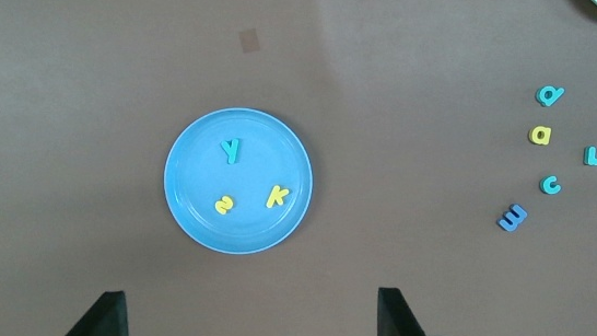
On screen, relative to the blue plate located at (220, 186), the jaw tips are lower.
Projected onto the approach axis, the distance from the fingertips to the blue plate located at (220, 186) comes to 17 inches.
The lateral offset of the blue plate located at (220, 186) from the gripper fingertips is 3 inches to the left.
